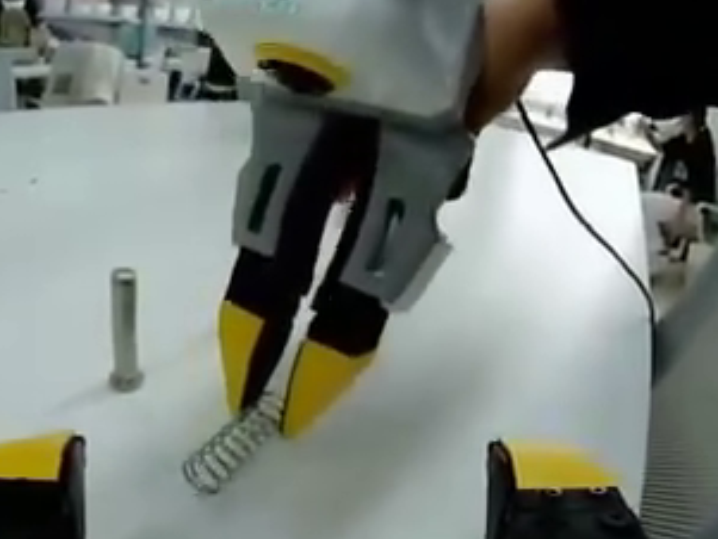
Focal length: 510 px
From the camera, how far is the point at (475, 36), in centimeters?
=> 13.9cm
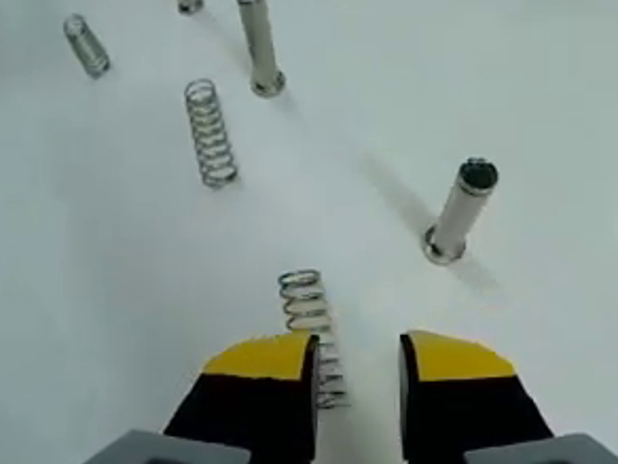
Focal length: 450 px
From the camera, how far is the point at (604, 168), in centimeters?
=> 17.7cm
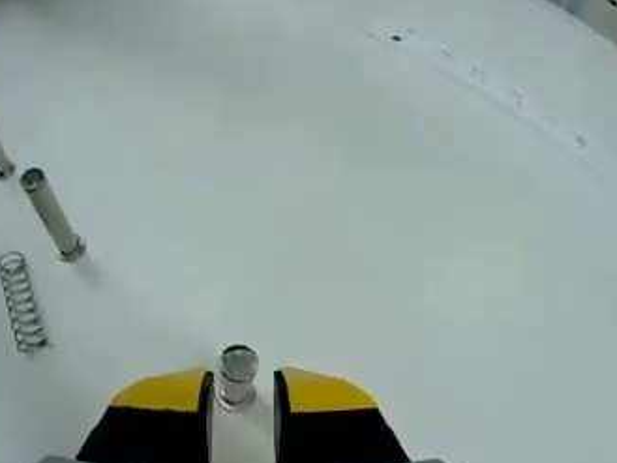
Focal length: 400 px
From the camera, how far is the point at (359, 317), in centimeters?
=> 19.2cm
